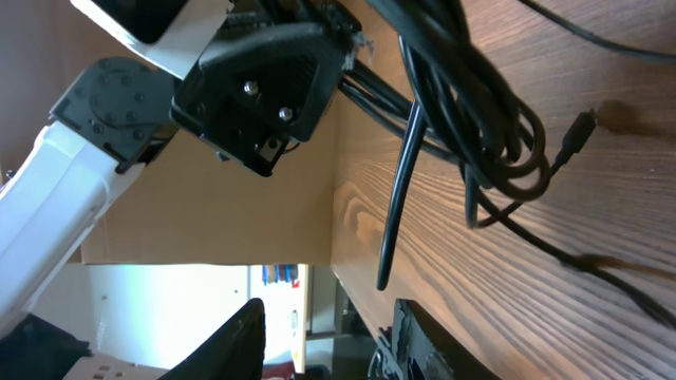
Is the small plug at (580, 133) further left than the gripper is? Yes or no?
no
what is distance of the small plug at (580, 133) to the camera
No need to be exact.
21 cm
